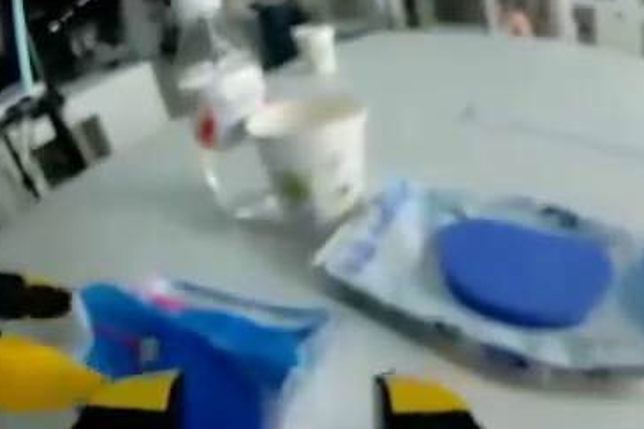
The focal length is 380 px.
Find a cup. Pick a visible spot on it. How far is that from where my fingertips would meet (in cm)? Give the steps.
Where the fingertips would meet: at (303, 365), depth ≈ 12.8 cm
Cup: at (308, 139), depth ≈ 20.1 cm
Ahead = object depth - fingertip depth = 20.1 - 12.8 = 7.3 cm
Right of the fingertips ≈ 0.9 cm
Down from the fingertips ≈ -9.5 cm
Straight-line distance = √(ahead² + right² + down²) = √(7.3² + 0.9² + (-9.5)²) = 12.0 cm
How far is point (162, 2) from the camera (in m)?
4.539
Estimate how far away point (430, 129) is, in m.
0.351
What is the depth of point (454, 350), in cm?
15.1
